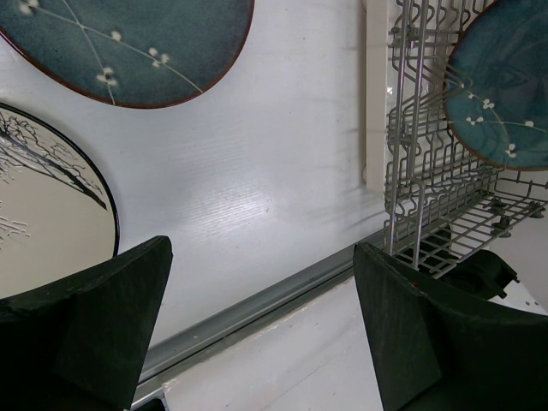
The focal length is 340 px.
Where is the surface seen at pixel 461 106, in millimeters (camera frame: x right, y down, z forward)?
(262, -142, 464)

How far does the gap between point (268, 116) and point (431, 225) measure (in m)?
0.43

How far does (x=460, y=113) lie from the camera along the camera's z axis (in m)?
0.47

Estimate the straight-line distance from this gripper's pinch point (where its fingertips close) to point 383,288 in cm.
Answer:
5.9

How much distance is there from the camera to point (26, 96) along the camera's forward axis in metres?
0.25

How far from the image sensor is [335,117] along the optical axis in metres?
0.44

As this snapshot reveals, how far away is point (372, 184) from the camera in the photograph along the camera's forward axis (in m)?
0.48

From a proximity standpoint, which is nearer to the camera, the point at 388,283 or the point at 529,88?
the point at 388,283

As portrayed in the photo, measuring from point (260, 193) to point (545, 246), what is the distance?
0.71m

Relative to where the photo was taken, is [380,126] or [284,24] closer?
[284,24]

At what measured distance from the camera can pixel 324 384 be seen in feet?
1.94

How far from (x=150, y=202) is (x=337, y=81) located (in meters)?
0.27

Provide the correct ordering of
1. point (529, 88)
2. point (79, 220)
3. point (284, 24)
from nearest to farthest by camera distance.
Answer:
point (79, 220)
point (284, 24)
point (529, 88)

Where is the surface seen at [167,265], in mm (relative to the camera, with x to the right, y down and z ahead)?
(-46, 25, 146)

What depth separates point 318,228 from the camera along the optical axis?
0.48m

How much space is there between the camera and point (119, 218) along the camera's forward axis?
0.31m

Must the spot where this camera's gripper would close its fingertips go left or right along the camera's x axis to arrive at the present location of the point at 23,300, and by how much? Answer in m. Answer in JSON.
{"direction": "left", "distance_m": 0.052}

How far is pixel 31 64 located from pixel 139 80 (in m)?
0.07

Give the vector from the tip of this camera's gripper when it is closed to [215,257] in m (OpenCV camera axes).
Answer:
(-0.061, 0.039, 0.238)

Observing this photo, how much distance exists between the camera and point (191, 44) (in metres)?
0.30

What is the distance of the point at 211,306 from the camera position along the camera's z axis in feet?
1.32

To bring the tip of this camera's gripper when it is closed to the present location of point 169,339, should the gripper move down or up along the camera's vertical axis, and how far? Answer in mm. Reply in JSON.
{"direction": "down", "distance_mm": 133}

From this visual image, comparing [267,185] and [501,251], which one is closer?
[267,185]

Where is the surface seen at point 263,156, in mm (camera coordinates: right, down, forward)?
(-12, -60, 389)

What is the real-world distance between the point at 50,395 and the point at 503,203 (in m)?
0.72

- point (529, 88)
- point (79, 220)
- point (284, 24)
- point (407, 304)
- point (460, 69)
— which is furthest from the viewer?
point (460, 69)

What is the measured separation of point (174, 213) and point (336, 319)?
341 mm
